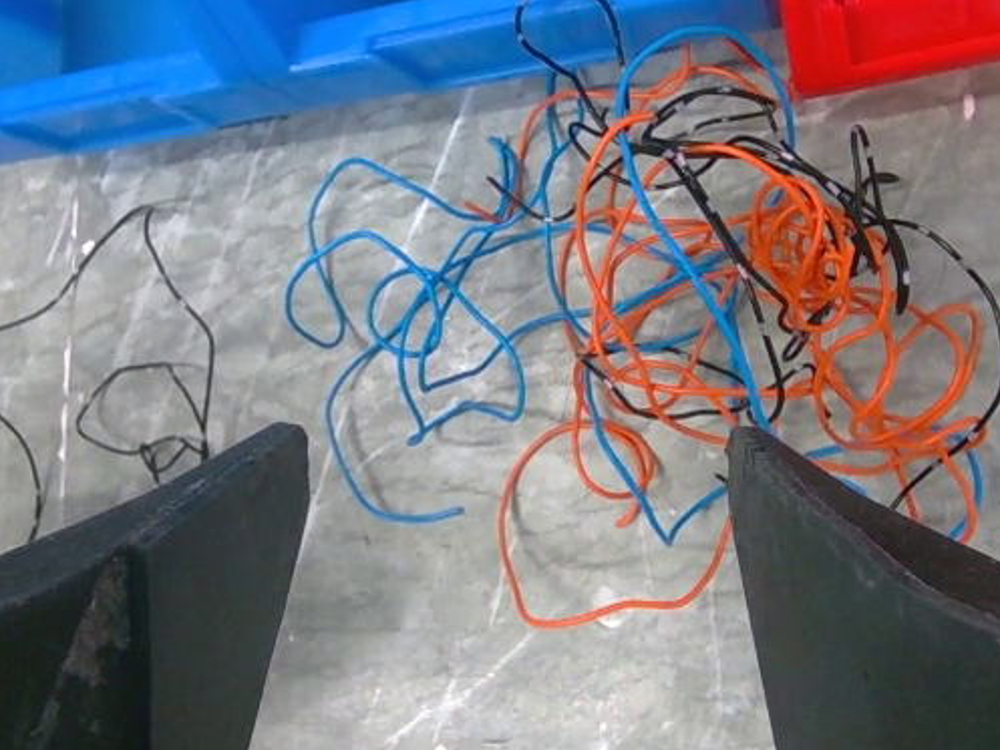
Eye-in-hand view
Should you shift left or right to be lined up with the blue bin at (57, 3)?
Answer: Left
